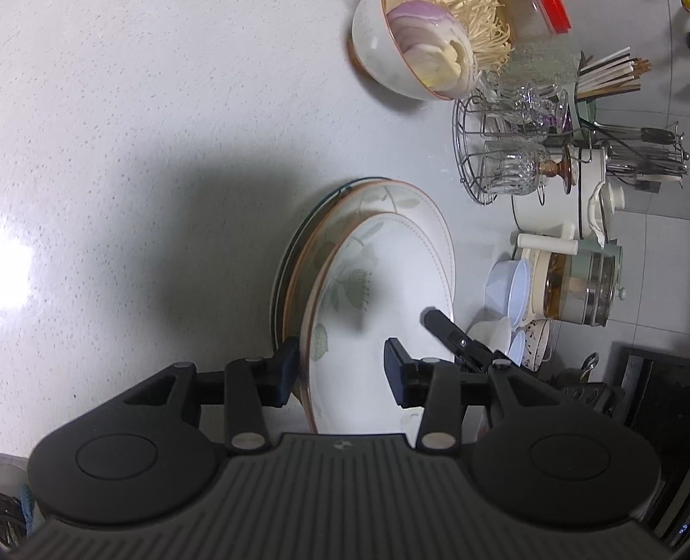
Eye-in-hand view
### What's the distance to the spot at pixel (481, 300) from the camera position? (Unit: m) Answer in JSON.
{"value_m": 0.464}

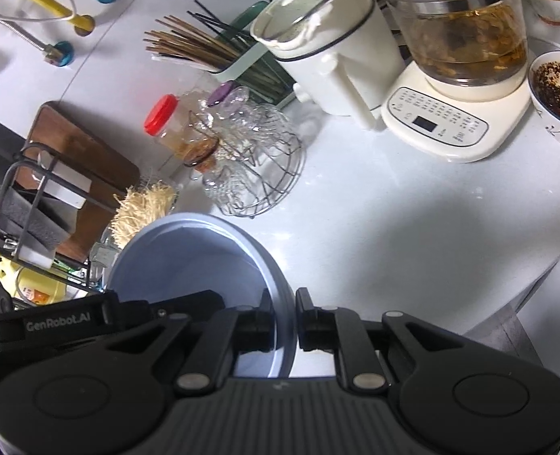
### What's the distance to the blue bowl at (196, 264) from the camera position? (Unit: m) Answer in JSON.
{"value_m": 0.173}

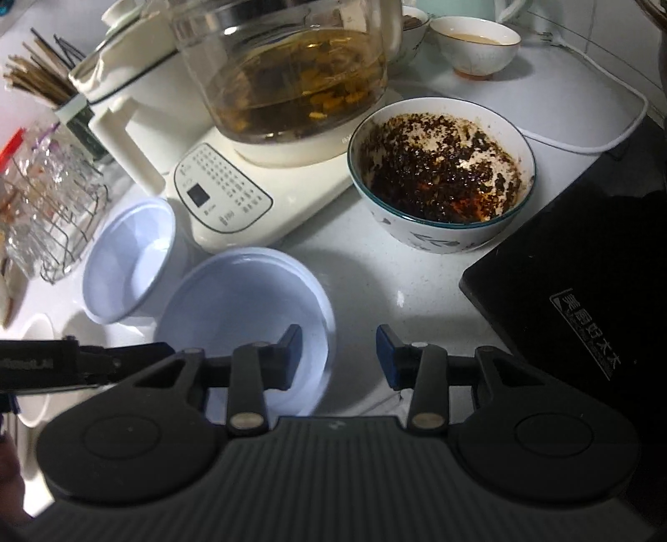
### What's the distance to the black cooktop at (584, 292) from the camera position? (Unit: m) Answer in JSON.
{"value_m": 0.163}

